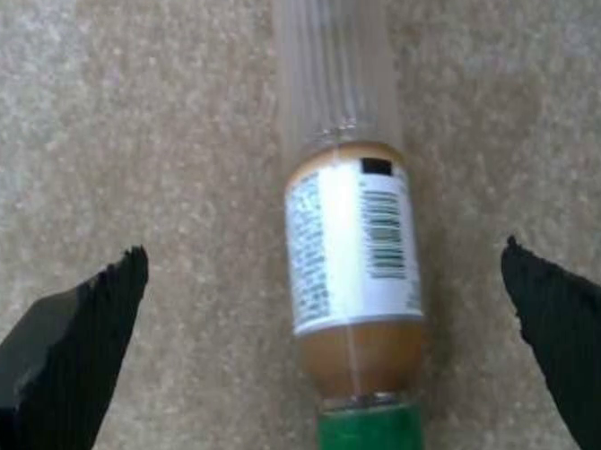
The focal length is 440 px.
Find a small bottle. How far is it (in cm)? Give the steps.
Position in the image: (350, 223)
Edge pixels: (286, 215), (410, 205)
Size in pixels = √((410 − 286)² + (215 − 205)²) = 124 px
Real size ≈ 4.8 cm
Depth = focal length × real size ÷ size in pixels = 440 × 4.8 ÷ 124 = 17.0 cm
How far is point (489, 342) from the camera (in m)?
0.201
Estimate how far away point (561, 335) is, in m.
0.102
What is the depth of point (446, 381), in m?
0.199
